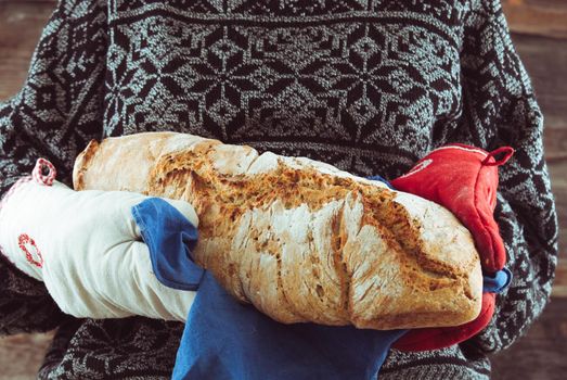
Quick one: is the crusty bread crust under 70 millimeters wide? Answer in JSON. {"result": false}
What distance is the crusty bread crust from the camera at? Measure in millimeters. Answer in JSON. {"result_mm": 945}
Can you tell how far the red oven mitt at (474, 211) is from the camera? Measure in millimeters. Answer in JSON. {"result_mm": 962}
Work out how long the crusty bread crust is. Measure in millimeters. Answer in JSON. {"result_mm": 357}
